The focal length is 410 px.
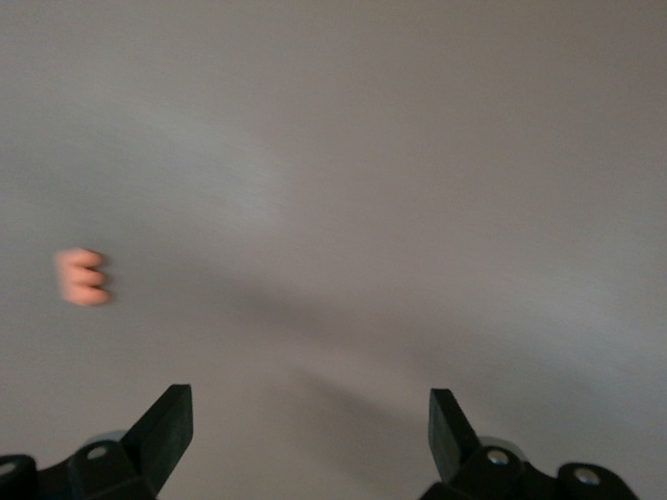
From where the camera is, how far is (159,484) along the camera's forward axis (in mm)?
124

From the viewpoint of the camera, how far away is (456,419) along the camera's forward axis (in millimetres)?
124

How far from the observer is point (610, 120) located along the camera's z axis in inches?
9.50

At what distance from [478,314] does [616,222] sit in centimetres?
10.0

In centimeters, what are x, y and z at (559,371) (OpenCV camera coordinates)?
(13.3, 7.0, 24.0)

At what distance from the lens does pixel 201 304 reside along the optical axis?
0.245 metres

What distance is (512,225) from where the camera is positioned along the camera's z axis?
9.52 inches

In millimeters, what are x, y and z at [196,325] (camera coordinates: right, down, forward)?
(-85, 43, 245)

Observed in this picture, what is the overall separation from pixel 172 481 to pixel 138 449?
0.527 ft

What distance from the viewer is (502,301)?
241mm

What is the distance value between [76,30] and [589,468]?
0.330 meters

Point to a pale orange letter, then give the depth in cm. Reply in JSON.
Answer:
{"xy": [82, 276], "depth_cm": 24.5}

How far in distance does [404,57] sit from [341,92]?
1.73 inches

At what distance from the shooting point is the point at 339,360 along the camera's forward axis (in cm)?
24.3

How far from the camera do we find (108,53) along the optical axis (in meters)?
0.248
